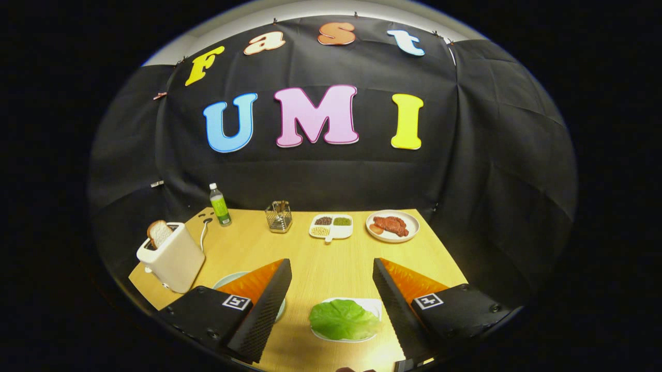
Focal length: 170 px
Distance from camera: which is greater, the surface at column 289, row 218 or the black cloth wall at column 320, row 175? black cloth wall at column 320, row 175
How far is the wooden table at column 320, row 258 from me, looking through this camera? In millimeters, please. 470
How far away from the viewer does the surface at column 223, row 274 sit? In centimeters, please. 37.3
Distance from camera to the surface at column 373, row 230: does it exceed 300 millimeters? yes
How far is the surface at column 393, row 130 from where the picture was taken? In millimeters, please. 687
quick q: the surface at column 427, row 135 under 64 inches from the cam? yes
